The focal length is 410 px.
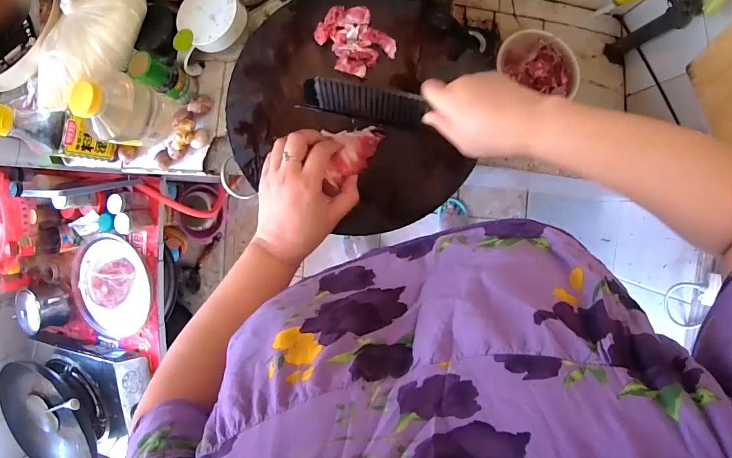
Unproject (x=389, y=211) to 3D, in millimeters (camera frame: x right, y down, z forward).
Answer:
(27, -20, 471)

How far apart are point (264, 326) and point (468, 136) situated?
244 mm

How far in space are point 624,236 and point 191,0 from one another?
892 mm

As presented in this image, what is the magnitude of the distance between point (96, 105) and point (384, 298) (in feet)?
1.199

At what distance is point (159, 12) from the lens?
0.404 metres

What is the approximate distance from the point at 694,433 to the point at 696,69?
53.8 centimetres

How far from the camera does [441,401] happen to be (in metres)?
0.200

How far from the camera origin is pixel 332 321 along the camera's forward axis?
0.260 meters

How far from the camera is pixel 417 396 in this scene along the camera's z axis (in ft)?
0.676

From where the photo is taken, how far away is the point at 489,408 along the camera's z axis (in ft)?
0.614

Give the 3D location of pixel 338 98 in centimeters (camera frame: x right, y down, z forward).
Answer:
(-3.3, -15.0, 46.1)

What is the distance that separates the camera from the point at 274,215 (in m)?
0.409

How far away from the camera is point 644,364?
16.7 cm

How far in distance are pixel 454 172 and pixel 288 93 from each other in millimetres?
215

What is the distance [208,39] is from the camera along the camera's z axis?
0.415 m

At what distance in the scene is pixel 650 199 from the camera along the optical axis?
26.7 centimetres

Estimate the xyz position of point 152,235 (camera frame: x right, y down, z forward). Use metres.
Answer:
(-0.484, 0.017, 0.848)
